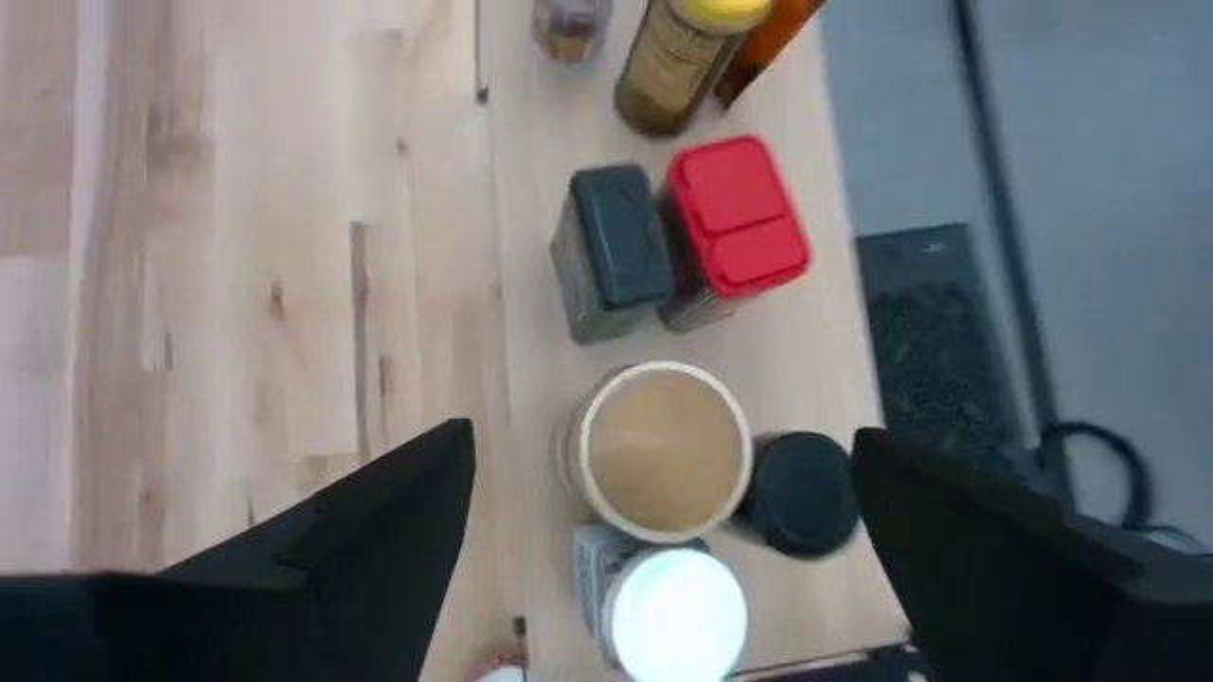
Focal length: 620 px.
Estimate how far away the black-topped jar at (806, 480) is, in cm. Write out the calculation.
Actual span: about 4.3 cm
Edges: (785, 553), (820, 435)
Span in pixels = sqrt((820 - 785)^2 + (553 - 435)^2) = 123 px
Distance from the camera = focal length * actual span / span in pixels = 620 * 4.3 / 123 = 21.7 cm
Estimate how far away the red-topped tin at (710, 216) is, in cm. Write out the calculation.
Actual span: about 6.6 cm
Edges: (685, 150), (742, 299)
Span in pixels = sqrt((742 - 685)^2 + (299 - 150)^2) = 160 px
Distance from the camera = focal length * actual span / span in pixels = 620 * 6.6 / 160 = 25.6 cm
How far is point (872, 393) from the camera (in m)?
0.34
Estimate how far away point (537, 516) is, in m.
0.30
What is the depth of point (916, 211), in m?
1.43
